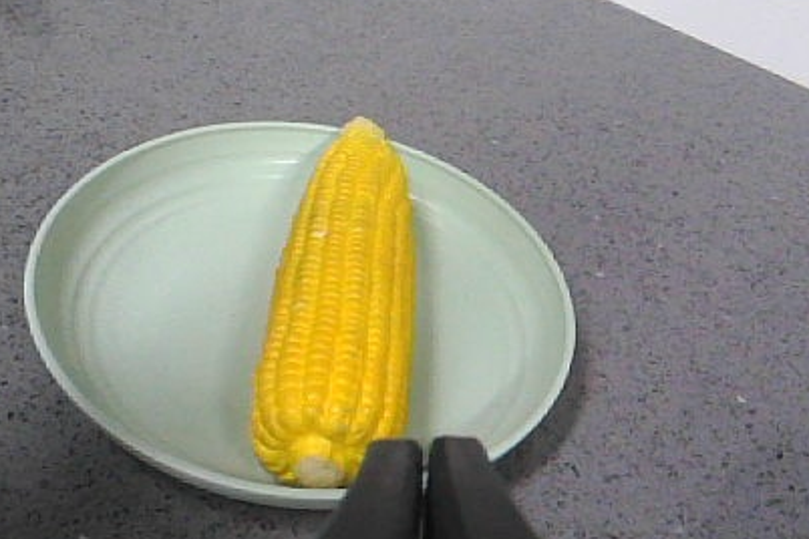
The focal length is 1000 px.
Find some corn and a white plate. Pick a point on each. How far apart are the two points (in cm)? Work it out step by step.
Corn: at (333, 377), depth ≈ 30.3 cm
White plate: at (153, 256), depth ≈ 36.1 cm
Difference in the image plane ≈ 7.9 cm
Depth difference = 36.1 − 30.3 = 5.8 cm
Distance = √(difference in the image plane² + depth difference²) = √(7.9² + 5.8²) = 9.8 cm
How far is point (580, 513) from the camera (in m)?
0.32
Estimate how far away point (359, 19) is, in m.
0.54
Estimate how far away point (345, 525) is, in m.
0.10
